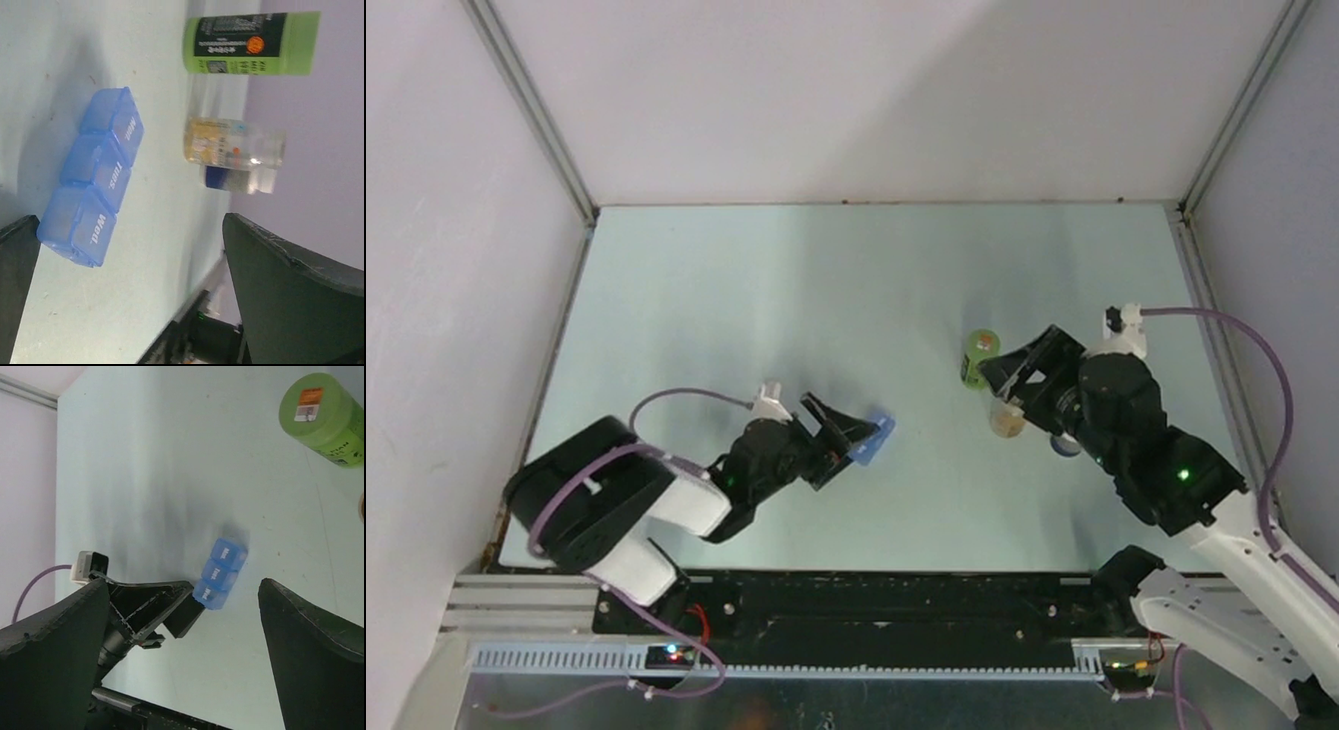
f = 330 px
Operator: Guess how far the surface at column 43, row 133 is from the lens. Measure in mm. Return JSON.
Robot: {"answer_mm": 140}
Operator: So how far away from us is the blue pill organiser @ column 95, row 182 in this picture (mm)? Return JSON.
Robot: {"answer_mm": 141}
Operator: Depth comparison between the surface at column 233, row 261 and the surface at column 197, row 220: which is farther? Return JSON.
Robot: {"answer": "surface at column 197, row 220"}
